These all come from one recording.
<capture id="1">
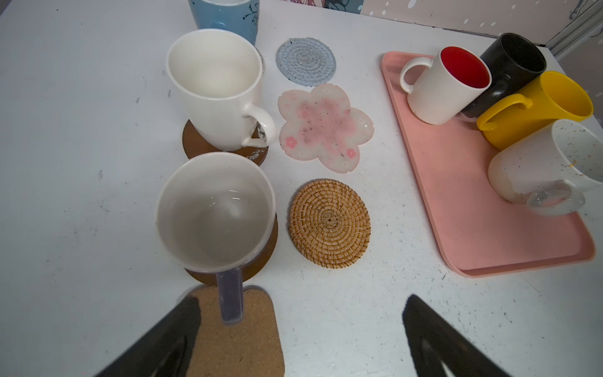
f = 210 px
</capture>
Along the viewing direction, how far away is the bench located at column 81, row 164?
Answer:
0.246 m
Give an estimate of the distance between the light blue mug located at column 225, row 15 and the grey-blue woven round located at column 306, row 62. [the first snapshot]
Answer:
0.165 m
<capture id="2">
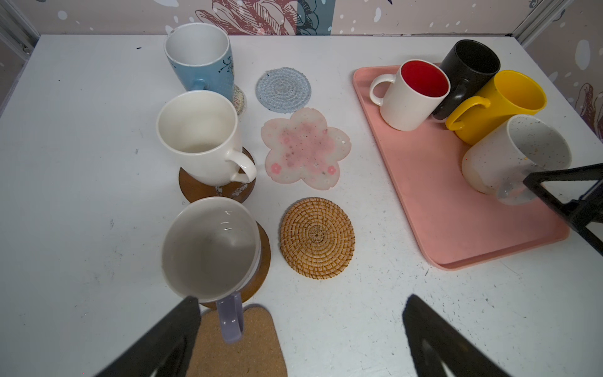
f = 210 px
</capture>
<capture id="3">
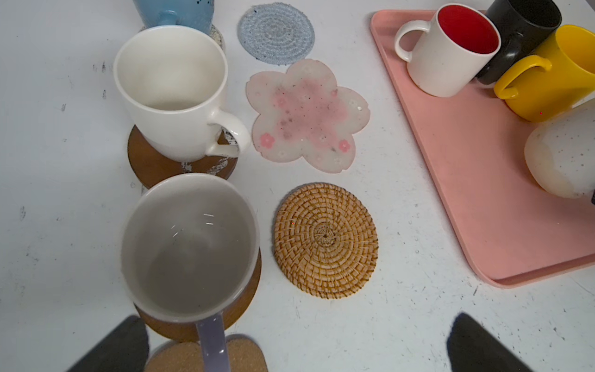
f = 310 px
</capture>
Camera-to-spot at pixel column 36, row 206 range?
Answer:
0.283 m
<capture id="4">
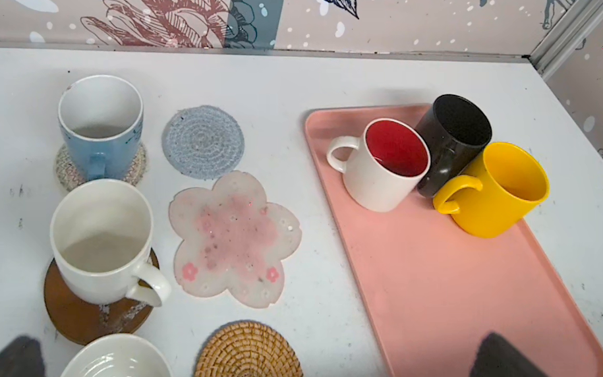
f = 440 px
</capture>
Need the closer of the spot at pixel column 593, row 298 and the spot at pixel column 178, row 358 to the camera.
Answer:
the spot at pixel column 178, row 358
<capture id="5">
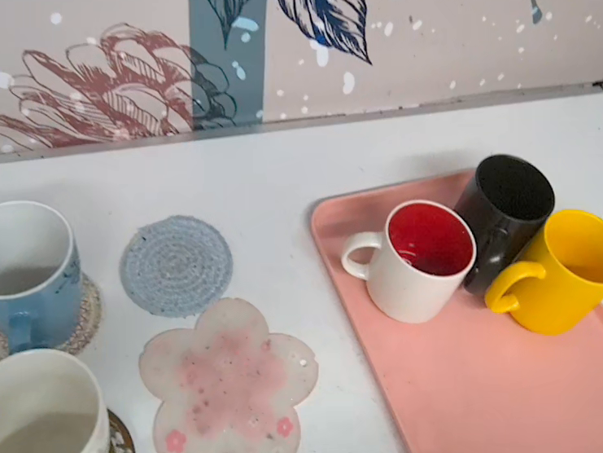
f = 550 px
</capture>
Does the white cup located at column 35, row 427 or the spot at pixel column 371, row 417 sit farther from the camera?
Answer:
the spot at pixel column 371, row 417
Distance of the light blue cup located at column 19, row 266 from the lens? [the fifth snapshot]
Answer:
0.436 m
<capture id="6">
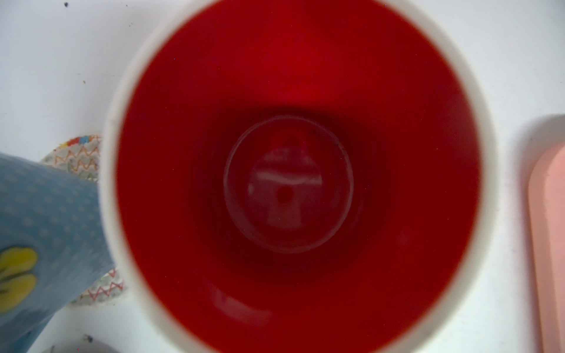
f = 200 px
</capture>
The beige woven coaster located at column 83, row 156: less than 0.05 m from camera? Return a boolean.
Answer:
false
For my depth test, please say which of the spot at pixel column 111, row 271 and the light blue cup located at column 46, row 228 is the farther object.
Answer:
the spot at pixel column 111, row 271
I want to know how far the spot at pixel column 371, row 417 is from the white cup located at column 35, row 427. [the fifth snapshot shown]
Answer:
0.271 m
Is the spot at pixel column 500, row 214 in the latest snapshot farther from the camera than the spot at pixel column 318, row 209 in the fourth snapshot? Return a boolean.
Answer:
false
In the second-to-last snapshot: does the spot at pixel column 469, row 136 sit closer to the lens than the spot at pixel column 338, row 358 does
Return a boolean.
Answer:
false
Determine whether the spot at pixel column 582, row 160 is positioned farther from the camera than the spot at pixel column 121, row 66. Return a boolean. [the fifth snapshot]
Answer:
true
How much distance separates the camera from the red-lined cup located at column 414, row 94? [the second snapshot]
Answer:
0.328 m
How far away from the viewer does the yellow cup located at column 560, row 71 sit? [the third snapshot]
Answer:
0.360 m
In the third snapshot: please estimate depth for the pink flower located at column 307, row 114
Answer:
0.371 m
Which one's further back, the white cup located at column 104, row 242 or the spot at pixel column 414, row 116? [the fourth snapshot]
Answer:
the spot at pixel column 414, row 116
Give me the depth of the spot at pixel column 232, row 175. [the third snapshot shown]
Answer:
0.329 m
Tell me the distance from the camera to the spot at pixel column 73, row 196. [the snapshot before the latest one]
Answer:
0.568 m
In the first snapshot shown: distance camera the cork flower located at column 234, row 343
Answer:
0.204 m
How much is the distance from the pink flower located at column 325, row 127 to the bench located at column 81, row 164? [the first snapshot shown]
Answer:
0.309 m
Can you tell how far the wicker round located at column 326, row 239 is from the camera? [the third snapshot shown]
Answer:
0.317 m
